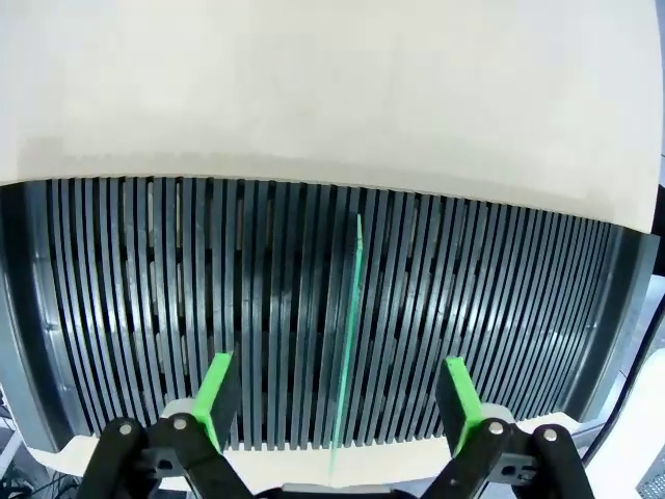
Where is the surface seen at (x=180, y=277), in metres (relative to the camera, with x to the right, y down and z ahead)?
(-0.084, 0.010, 0.192)

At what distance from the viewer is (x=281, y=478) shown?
0.882 ft

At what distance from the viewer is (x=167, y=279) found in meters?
0.187

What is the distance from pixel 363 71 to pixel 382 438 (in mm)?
245

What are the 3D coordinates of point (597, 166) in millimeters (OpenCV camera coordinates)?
(216, -75, 243)

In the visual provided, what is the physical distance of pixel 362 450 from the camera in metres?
0.272

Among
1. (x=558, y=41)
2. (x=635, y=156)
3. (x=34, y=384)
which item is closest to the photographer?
(x=34, y=384)

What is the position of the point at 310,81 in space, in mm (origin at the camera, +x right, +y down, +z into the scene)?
(-13, -99, 192)

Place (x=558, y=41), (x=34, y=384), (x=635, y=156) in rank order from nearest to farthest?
(x=34, y=384) < (x=558, y=41) < (x=635, y=156)

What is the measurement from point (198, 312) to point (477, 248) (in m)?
0.168

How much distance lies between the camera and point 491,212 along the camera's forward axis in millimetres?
211

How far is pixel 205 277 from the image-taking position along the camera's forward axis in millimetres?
194

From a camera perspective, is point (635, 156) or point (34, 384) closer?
point (34, 384)

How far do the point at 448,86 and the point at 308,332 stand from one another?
0.565 feet

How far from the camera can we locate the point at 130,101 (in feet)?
0.574

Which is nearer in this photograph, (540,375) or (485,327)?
(485,327)

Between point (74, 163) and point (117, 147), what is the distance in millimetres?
31

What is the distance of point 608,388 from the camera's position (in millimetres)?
259

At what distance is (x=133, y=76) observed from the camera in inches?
6.73

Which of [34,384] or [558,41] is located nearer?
[34,384]

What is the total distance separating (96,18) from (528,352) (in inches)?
14.63

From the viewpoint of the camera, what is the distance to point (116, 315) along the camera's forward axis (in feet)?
0.622

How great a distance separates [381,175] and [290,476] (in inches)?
9.57
